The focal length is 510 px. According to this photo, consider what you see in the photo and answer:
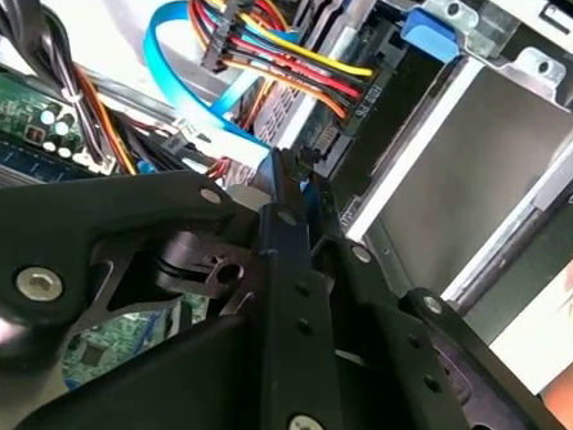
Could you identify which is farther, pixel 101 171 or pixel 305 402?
pixel 101 171

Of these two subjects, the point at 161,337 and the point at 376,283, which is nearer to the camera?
the point at 376,283

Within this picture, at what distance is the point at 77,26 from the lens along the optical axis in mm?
287

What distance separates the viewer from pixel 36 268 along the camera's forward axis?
69 millimetres

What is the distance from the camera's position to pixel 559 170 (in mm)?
170

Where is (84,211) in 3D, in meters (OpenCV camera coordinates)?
(-0.035, -0.001, 0.085)

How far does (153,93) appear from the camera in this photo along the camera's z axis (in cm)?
30.9

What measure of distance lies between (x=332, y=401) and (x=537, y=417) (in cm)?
4.8

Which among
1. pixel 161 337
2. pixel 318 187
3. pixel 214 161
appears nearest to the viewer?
pixel 318 187

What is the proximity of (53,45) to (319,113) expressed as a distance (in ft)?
0.42

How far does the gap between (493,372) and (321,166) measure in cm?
9.3

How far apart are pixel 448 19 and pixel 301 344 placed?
0.375ft

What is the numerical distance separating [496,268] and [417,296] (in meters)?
0.07

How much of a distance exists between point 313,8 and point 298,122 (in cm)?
6.4

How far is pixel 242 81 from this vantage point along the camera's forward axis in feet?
0.83

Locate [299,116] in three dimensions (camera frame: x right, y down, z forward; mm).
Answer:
(4, -33, 174)

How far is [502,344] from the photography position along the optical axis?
44.4cm

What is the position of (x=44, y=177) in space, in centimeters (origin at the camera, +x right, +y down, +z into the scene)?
(-14.1, -2.2, 28.8)

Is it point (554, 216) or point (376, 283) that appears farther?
point (554, 216)

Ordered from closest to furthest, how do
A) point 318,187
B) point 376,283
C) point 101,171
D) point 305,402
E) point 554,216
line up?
point 305,402 < point 376,283 < point 318,187 < point 554,216 < point 101,171

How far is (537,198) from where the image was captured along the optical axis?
17.5 centimetres

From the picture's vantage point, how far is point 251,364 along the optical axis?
7.6 centimetres

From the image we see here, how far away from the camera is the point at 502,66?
6.38 inches
